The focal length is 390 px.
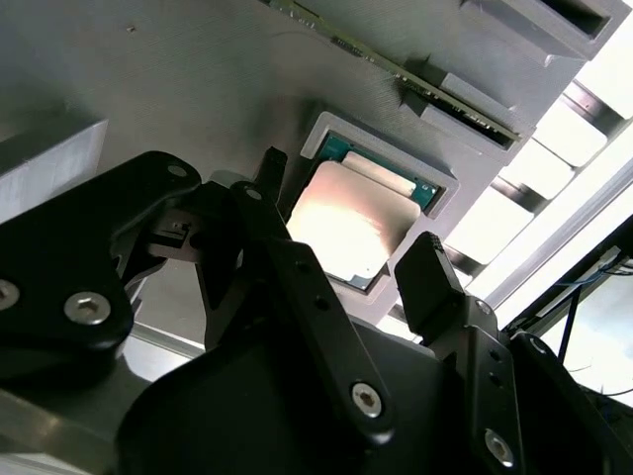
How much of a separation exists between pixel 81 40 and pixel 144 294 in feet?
0.353

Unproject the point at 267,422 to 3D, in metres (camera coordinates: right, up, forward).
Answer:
(-0.008, -0.029, 0.061)

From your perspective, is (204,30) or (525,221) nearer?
(204,30)

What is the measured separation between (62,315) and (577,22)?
0.143 metres

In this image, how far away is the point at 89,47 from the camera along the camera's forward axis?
0.129 m

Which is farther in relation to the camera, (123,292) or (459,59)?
(459,59)

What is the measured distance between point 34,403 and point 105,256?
27 mm

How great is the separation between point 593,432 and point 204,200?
4.30 inches

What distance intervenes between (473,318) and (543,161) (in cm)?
8.6

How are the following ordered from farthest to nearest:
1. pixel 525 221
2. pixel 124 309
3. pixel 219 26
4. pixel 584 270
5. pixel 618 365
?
pixel 618 365
pixel 584 270
pixel 525 221
pixel 219 26
pixel 124 309

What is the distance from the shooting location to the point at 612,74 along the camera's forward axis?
14.1 centimetres

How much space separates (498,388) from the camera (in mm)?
84

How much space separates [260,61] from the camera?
0.132 meters

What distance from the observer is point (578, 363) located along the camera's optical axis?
1244mm

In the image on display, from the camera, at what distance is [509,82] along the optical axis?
0.444ft

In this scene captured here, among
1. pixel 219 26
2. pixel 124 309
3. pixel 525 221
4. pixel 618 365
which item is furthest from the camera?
pixel 618 365

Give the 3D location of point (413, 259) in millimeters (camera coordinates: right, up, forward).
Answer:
(38, -9, 150)

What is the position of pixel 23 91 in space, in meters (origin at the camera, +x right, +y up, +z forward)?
(-0.103, 0.051, 0.136)

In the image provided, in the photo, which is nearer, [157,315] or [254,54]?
[254,54]

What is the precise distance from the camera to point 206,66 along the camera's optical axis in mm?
132

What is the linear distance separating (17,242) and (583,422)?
0.401 feet

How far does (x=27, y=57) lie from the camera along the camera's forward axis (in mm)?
131

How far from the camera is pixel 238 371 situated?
6.6 centimetres
